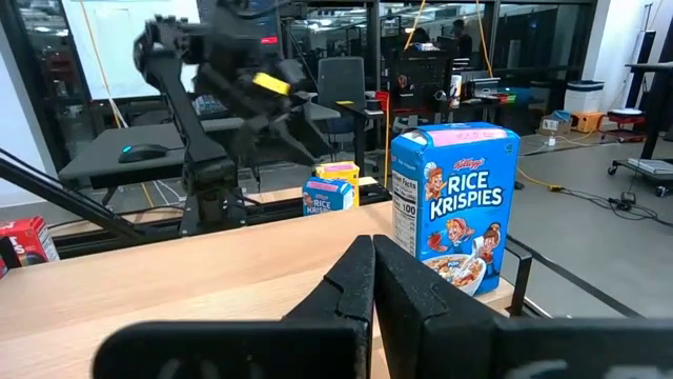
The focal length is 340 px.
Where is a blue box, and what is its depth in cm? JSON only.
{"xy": [454, 158], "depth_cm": 21.2}
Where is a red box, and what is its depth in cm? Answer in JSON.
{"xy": [26, 231], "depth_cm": 46.6}
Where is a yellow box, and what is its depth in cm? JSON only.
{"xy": [340, 170], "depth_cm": 63.1}
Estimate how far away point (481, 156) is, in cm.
21.7
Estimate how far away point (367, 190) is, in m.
0.810
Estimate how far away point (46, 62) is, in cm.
279.5
